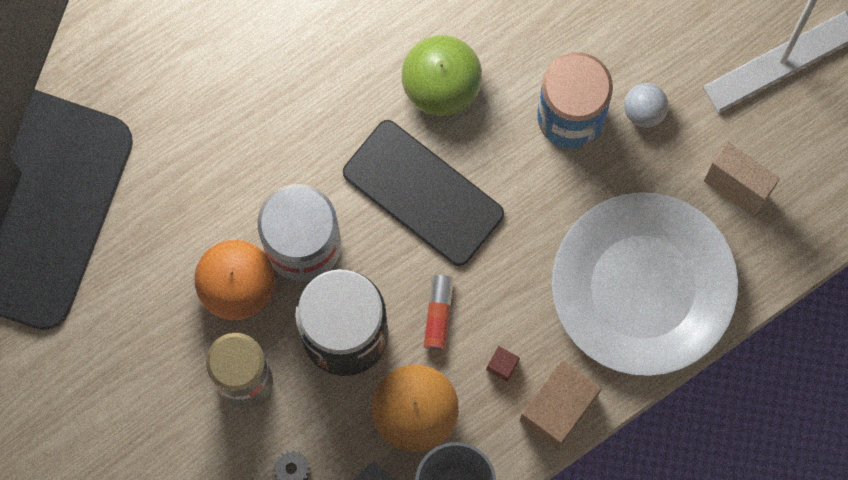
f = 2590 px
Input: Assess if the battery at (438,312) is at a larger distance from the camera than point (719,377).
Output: Nope.
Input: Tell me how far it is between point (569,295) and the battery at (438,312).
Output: ~0.13 metres.
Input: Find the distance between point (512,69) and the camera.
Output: ~2.53 metres.
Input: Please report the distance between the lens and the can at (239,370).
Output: ~2.34 metres.
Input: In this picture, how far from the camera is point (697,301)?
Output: ~2.48 metres.
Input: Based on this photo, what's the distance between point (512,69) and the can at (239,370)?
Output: ~0.43 metres.
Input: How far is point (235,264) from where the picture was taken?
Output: ~2.42 metres.
